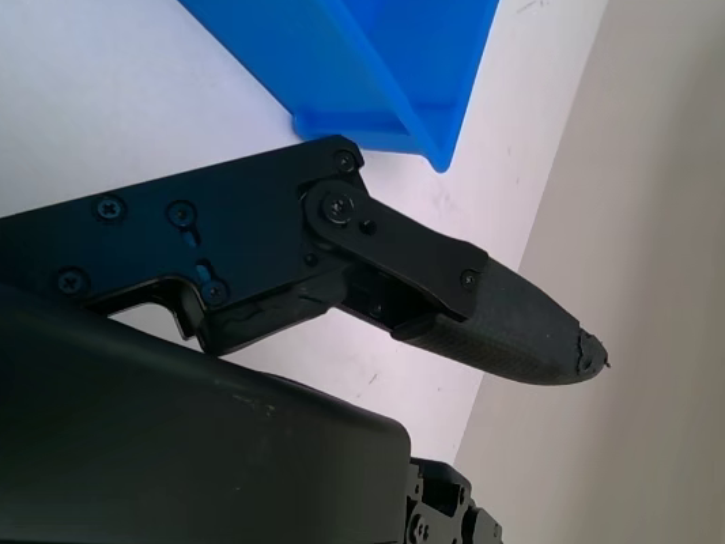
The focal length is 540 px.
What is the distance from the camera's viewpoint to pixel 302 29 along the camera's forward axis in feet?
0.670

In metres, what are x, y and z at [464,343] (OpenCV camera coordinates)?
(0.019, 0.013, 0.097)

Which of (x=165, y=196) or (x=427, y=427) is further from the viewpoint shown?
(x=427, y=427)

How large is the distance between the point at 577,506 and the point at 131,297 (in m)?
0.500

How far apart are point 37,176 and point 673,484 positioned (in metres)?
0.511

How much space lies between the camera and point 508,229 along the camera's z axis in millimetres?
550

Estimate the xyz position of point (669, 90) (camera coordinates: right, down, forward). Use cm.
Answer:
(36.9, -21.8, 63.4)

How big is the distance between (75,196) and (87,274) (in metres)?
0.137

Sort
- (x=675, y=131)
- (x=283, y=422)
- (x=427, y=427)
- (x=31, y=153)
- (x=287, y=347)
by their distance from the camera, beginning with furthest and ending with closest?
1. (x=675, y=131)
2. (x=427, y=427)
3. (x=287, y=347)
4. (x=31, y=153)
5. (x=283, y=422)

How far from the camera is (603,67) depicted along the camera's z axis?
2.249ft

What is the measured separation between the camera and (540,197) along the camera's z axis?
2.052ft

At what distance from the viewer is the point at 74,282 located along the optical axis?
69mm

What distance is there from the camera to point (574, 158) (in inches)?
25.10

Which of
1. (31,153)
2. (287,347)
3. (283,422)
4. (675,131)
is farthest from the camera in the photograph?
(675,131)

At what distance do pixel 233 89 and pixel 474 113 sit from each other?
0.865 ft

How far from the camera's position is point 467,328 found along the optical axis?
0.310 feet

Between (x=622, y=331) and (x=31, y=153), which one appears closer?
(x=31, y=153)

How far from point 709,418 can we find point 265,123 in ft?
1.488

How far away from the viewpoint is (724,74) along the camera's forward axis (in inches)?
24.31

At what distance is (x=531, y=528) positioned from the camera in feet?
1.558

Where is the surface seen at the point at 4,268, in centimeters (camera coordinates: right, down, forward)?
(-4.4, 0.0, 6.6)

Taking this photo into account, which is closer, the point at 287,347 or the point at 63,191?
the point at 63,191

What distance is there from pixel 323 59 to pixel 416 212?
0.189 m
